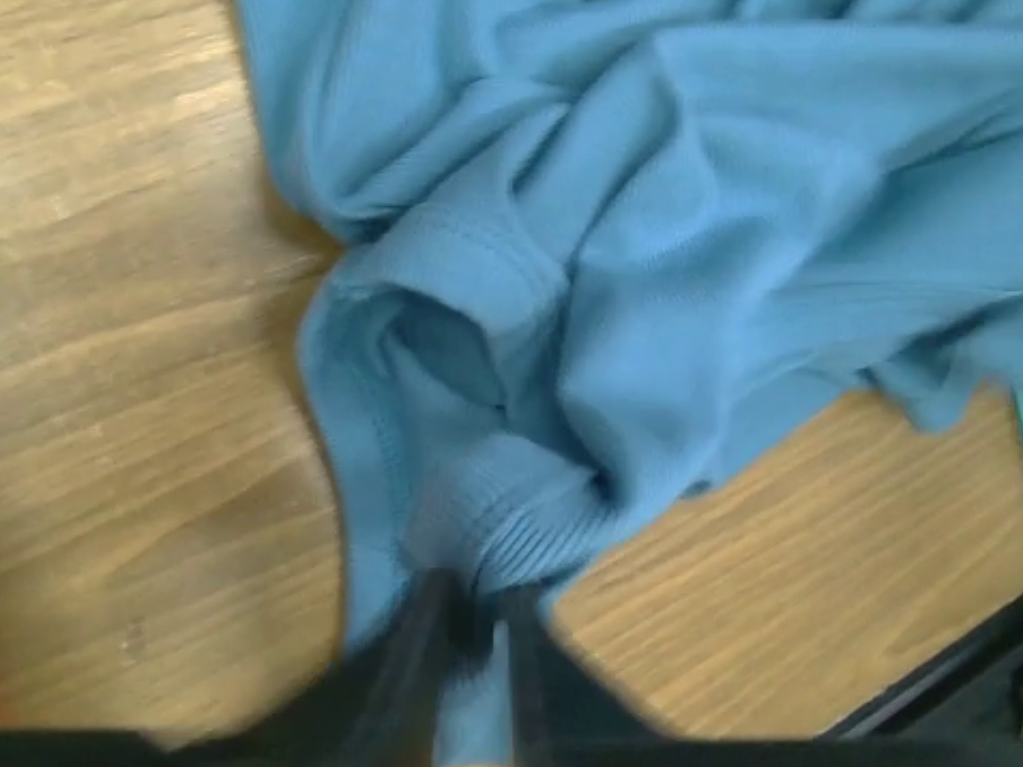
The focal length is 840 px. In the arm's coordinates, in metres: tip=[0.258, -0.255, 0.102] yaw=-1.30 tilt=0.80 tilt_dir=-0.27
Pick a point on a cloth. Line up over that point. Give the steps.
Cloth: pixel (655, 204)
Where the gripper would land: (340, 500)
Error right in the picture: about 0.066 m
Error up in the picture: about 0.072 m
Picture right, in the arm's axes = (cos(yaw), sin(yaw)) = (cos(-1.30), sin(-1.30)) = (0.267, -0.964)
Picture up, in the arm's axes = (-sin(yaw), cos(yaw)) = (0.964, 0.267)
Move = error right * picture right + error up * picture up = 0.066 * (0.267, -0.964) + 0.072 * (0.964, 0.267) = (0.087, -0.044) m
Goal = tip + move = (0.258, -0.255) + (0.087, -0.044) = (0.345, -0.299) m
Length of the move = sqrt(0.087^2 + (-0.044)^2) = 0.097 m
Already lined up (within 0.02 m)? 0.097 >= 0.02, so no
